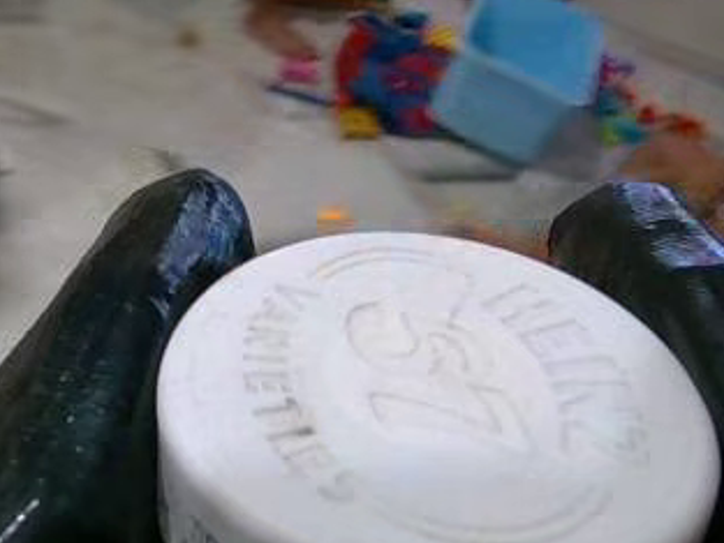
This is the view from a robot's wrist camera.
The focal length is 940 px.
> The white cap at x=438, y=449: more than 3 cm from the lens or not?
yes
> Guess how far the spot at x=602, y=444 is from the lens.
Close to 6.3 cm.
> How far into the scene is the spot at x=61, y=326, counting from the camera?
That's 7.2 cm.
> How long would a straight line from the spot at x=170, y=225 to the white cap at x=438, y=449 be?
Just about 3.4 cm.
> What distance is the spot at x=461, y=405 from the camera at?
Roughly 6.3 cm.
